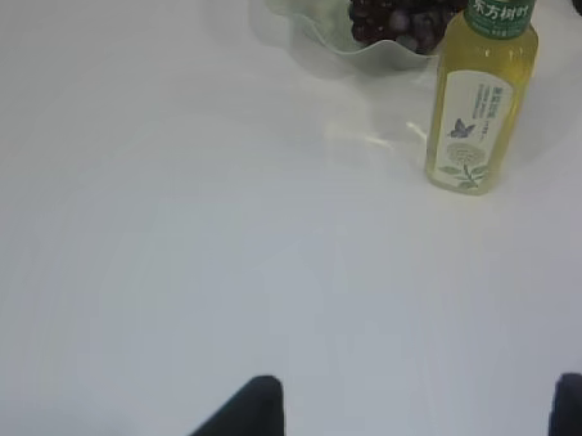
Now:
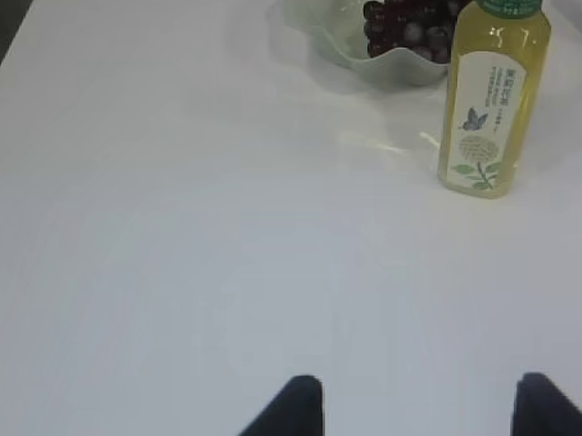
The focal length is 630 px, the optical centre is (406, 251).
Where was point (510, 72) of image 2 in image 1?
[497, 90]
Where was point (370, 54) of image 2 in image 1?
[355, 37]
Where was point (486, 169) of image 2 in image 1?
[472, 171]
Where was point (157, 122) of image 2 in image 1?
[139, 115]
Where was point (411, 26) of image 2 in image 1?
[397, 14]
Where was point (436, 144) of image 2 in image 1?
[422, 136]
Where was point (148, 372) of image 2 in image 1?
[152, 385]
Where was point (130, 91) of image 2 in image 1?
[108, 79]
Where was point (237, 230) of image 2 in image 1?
[228, 234]
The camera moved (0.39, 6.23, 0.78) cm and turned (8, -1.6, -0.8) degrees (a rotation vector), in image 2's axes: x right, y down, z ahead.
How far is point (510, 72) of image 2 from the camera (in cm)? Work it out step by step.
Same point in image 1: (497, 90)
Lens distortion: small
With the camera's turn undone = (497, 90) rotated by (-8, 1.6, 0.8) degrees = (514, 182)
Parallax in y = 182 - 72 = 110 px
Pixels from centre = 182 - 251 = -69 px
Depth = (focal length * move down - pixels from centre * move ahead) / parallax = (630 * 6.23 - (-69) * 0.78) / 110 = (3924.9 - (-53.82)) / 110 = 3978.72 / 110 = 36.2 cm
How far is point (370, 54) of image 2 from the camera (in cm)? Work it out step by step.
Same point in image 1: (355, 37)
Lens distortion: small
With the camera's turn undone = (355, 37) rotated by (-8, 1.6, 0.8) degrees = (377, 131)
Parallax in y = 131 - 54 = 77 px
Pixels from centre = 131 - 251 = -120 px
Depth = (focal length * move down - pixels from centre * move ahead) / parallax = (630 * 6.23 - (-120) * 0.78) / 77 = (3924.9 - (-93.6)) / 77 = 4018.5 / 77 = 52.2 cm
